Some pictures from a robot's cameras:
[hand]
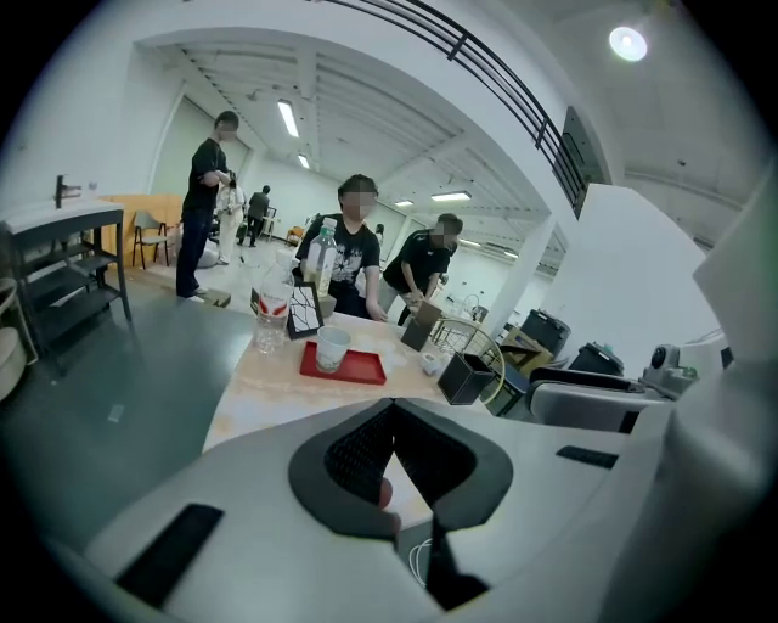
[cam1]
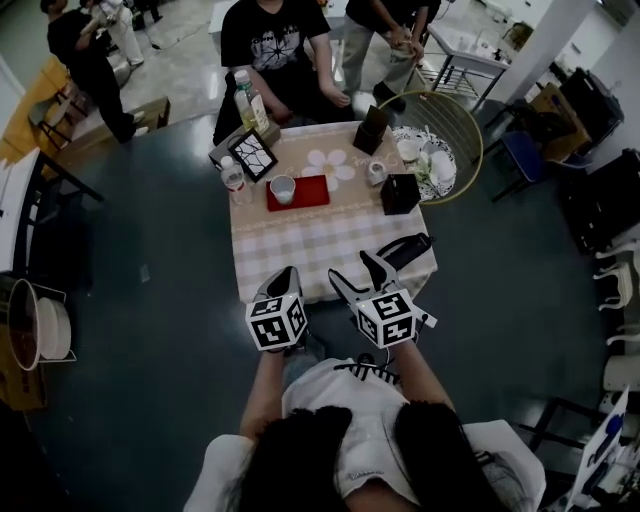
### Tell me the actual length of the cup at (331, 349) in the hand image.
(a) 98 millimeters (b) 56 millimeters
(a) 98 millimeters

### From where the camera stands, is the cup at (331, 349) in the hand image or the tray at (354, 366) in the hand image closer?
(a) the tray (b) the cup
(b) the cup

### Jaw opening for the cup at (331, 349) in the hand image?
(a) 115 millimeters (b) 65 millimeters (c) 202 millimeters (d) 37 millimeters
(b) 65 millimeters

